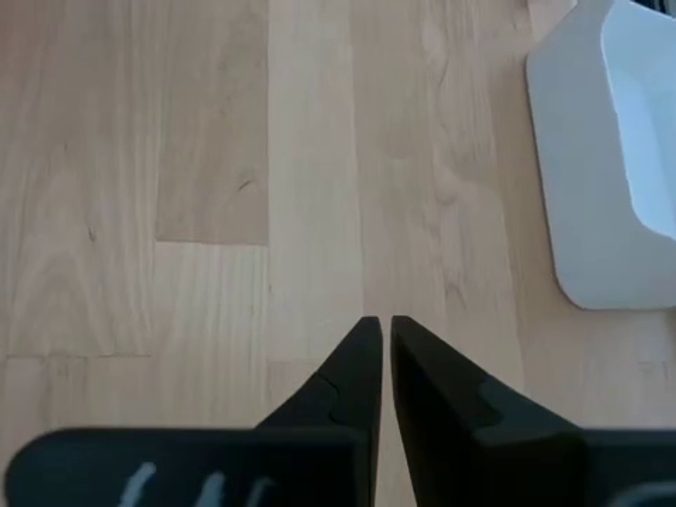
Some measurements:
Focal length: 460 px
* **pixel x=119, y=37 camera depth (centimetres):** 19.7
* **pixel x=155, y=272 vs pixel x=541, y=211 farther:** pixel x=541, y=211
* **depth to pixel x=279, y=211 (centimetres):** 20.8
* **pixel x=556, y=141 z distance from camera (centimetres):** 27.3
* **pixel x=617, y=34/pixel x=464, y=297 closer to camera:** pixel x=464, y=297
* **pixel x=119, y=37 ↔ pixel x=556, y=141 distance (centimetres):** 23.9
* **Euclidean pixel x=464, y=297–pixel x=617, y=34 (centimetres):** 20.9
* **pixel x=155, y=272 / pixel x=541, y=211 distance (centimetres):** 22.0
